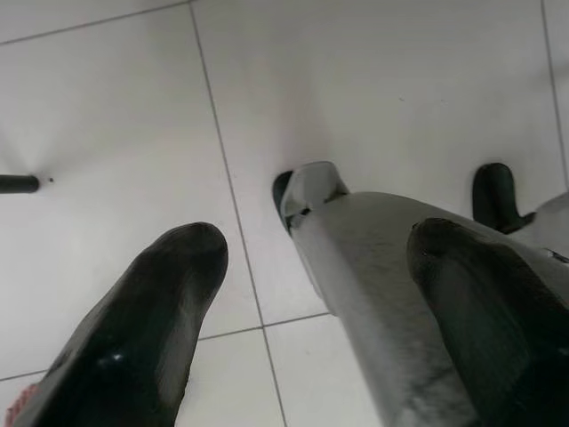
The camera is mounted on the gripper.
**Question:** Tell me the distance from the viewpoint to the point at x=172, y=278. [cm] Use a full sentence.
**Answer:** The camera sees the point at x=172, y=278 at a depth of 7.1 cm.

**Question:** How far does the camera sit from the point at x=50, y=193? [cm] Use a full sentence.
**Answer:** The z-distance from the camera to the point at x=50, y=193 is 58.8 cm.

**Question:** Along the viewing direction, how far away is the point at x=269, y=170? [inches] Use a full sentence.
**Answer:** The depth of the point at x=269, y=170 is 23.2 in.

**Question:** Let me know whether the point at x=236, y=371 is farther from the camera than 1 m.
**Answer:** No

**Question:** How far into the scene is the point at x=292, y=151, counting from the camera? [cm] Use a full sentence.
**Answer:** The camera is separated from the point at x=292, y=151 by 58.5 cm.

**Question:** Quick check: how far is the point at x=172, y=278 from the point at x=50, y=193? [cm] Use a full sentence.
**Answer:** The estimated distance from the point at x=50, y=193 to the point at x=172, y=278 is 63.6 cm.

